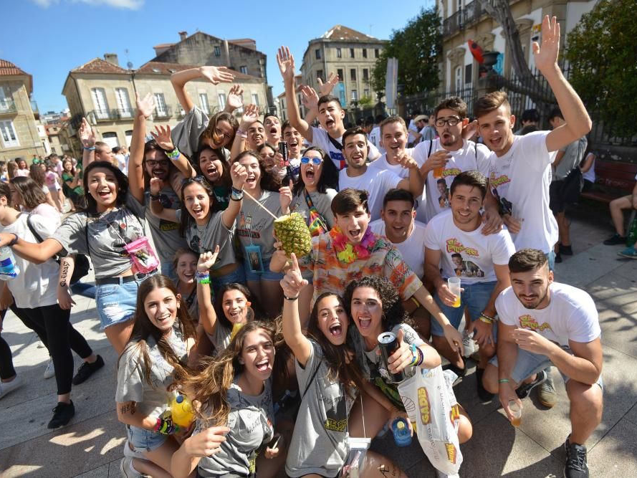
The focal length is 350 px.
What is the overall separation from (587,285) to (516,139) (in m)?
2.53

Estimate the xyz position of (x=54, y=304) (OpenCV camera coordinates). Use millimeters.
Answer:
(-2365, 592, 3194)

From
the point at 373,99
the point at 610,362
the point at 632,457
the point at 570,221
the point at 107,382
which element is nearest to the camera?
the point at 632,457

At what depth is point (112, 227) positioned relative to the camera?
9.69 ft

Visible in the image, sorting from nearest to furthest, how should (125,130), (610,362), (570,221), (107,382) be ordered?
(610,362) → (107,382) → (570,221) → (125,130)

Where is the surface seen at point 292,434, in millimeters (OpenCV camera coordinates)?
(-175, 1338, 2390)

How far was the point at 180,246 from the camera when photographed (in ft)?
11.5

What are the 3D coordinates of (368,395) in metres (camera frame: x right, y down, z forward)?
(0.36, 1.13, 2.50)

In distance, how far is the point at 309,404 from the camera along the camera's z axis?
2.25 metres

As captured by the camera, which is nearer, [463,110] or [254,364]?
[254,364]

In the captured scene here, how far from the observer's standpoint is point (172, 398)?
7.93ft

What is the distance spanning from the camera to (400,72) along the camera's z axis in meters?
22.1

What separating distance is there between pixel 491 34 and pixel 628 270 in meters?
17.2

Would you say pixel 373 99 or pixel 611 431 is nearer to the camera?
pixel 611 431

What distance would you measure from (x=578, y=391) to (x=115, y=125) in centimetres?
3388

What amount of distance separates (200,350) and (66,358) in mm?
1408

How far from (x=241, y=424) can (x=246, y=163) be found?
1984mm

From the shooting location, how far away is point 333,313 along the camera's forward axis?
2.37 metres

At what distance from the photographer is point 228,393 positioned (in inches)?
90.5

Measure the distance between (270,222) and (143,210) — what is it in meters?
1.19

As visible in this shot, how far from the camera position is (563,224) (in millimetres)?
5005

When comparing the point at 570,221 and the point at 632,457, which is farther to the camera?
the point at 570,221

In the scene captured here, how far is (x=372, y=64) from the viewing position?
50713 mm
